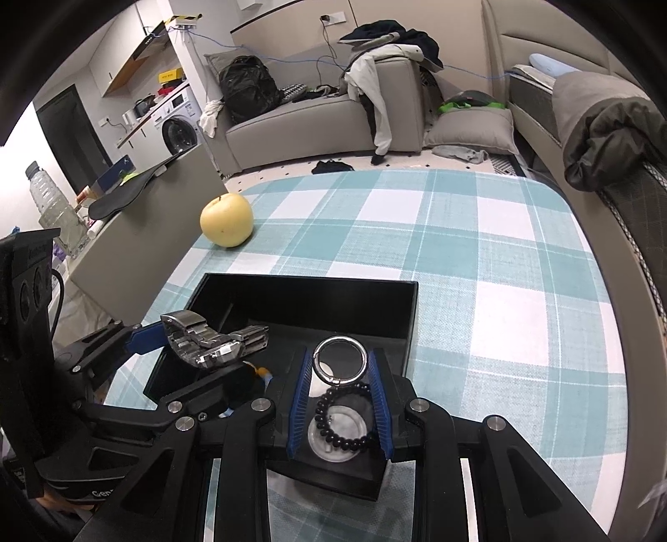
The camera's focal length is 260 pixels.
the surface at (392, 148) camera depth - 1099 millimetres
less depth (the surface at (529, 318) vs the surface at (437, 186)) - the surface at (529, 318)
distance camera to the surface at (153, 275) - 364 millimetres
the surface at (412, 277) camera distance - 236 millimetres
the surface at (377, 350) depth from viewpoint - 118 millimetres
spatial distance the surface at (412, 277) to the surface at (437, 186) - 174 millimetres
